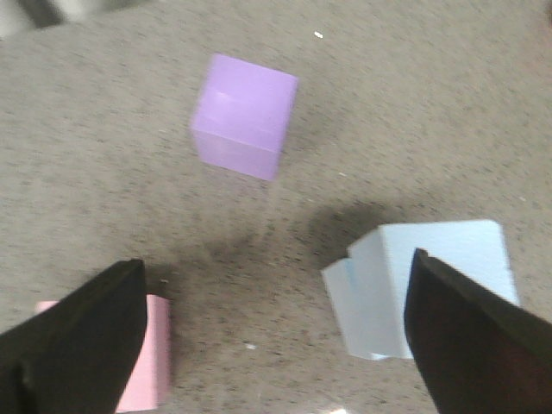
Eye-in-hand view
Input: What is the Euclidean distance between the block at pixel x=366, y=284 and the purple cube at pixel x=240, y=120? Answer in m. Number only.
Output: 0.132
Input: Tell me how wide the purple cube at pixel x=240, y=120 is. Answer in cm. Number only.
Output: 6.0
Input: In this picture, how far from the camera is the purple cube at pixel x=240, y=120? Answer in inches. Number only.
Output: 11.0
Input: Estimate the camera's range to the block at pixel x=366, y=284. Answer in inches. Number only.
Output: 9.0
